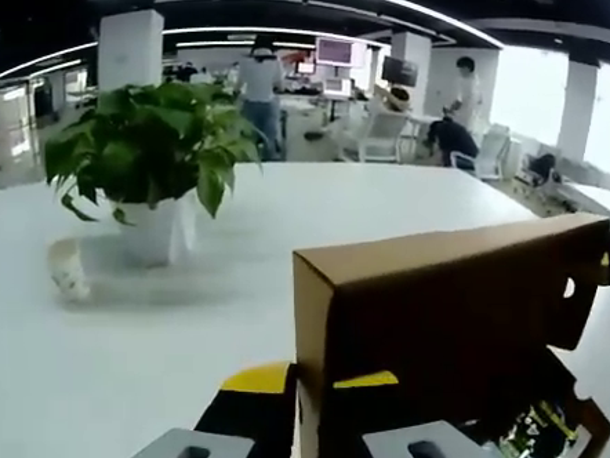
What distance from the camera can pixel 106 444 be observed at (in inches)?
7.25

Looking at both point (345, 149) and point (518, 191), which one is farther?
point (518, 191)

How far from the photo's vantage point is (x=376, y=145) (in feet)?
8.722

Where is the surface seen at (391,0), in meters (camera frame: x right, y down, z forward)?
(1.416, -3.716, 3.544)

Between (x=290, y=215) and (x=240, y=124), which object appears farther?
(x=290, y=215)

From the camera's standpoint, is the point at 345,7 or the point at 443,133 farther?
the point at 345,7

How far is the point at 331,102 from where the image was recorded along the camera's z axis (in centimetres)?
341.1

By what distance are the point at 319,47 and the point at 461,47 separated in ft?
14.651

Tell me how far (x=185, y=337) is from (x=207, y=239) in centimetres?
24.2

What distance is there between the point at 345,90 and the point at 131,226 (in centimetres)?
344.4

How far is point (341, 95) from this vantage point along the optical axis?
10.839 ft

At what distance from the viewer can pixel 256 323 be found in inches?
14.76

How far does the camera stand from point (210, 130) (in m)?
0.424

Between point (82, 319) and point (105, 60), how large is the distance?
538.3 centimetres

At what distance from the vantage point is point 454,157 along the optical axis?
2.785 metres

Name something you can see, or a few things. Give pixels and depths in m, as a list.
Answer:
- white pot (159,236): 0.433 m

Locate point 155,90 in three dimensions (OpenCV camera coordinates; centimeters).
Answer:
(-19.3, -18.0, 31.3)

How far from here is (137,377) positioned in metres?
0.270
